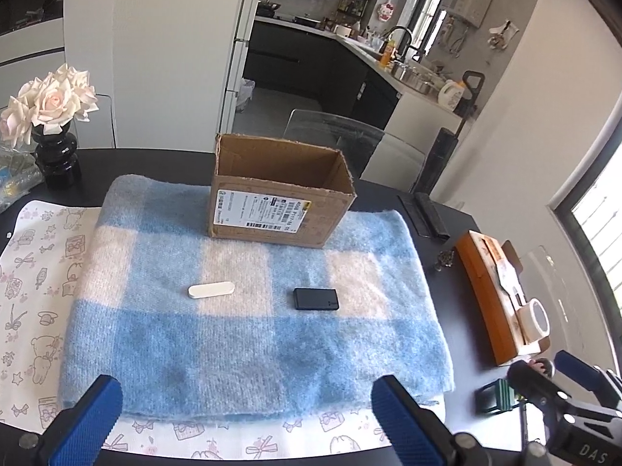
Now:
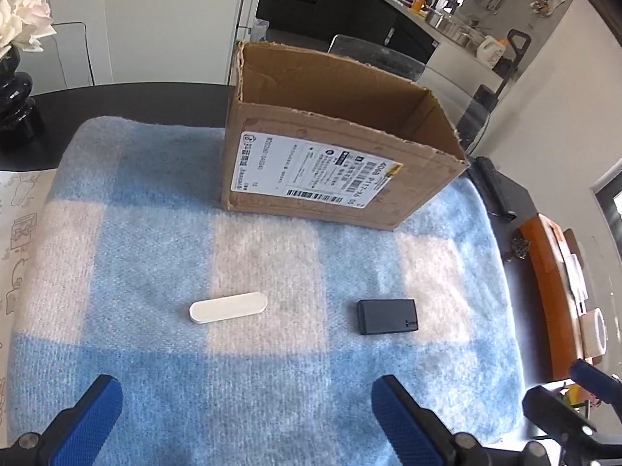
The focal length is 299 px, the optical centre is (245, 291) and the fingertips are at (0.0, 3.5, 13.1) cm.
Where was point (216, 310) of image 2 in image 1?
[204, 291]
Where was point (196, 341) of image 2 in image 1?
[191, 308]
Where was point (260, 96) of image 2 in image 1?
[232, 165]
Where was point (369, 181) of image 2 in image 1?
[294, 214]
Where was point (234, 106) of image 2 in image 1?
[214, 177]
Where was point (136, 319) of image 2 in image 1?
[156, 295]
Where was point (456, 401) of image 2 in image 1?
[375, 358]
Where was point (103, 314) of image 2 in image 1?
[136, 292]
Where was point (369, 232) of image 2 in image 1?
[304, 250]
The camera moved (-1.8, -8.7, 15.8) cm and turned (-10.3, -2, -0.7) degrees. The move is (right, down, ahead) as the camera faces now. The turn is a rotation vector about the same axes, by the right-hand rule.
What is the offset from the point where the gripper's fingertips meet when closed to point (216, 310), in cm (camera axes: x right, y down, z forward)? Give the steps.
In image 1: (204, 291)
Lens distortion: small
With the camera's turn undone = (204, 291) rotated by (10.3, 2, 0.7) degrees = (214, 236)
Parallax in y = 236 - 310 = -74 px
Pixels from centre = 236 - 291 = -55 px
Depth = (focal length × move down - pixels from centre × move ahead) / parallax = (299 × (-8.7) - (-55) × 15.8) / (-74) = (-2601.3 - (-869)) / (-74) = -1732.3 / (-74) = 23.4 cm
Right of the camera = (x - centre x) × depth / focal length = (216 - 245) × 23.4 / 299 = -2.3 cm
Down from the camera = (y - centre y) × depth / focal length = (310 - 291) × 23.4 / 299 = 1.5 cm
Offset = (right, down, depth) - fingertips = (-2.3, 1.5, 23.4) - (0.0, 3.5, 13.1) = (-2.3, -2.0, 10.3) cm
Would closing now pinch that exact spot? no
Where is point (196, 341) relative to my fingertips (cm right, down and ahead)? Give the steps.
In image 1: (191, 308)
Lens distortion: small
With the camera's turn undone = (191, 308) rotated by (10.3, 2, 0.7) degrees = (202, 253)
Parallax in y = 253 - 341 = -88 px
Pixels from centre = 253 - 291 = -38 px
Depth = (focal length × move down - pixels from centre × move ahead) / parallax = (299 × (-8.7) - (-38) × 15.8) / (-88) = (-2601.3 - (-600.4)) / (-88) = -2000.9 / (-88) = 22.7 cm
Right of the camera = (x - centre x) × depth / focal length = (196 - 245) × 22.7 / 299 = -3.7 cm
Down from the camera = (y - centre y) × depth / focal length = (341 - 291) × 22.7 / 299 = 3.8 cm
Offset = (right, down, depth) - fingertips = (-3.7, 3.8, 22.7) - (0.0, 3.5, 13.1) = (-3.7, 0.3, 9.6) cm
Would closing now pinch that exact spot? no
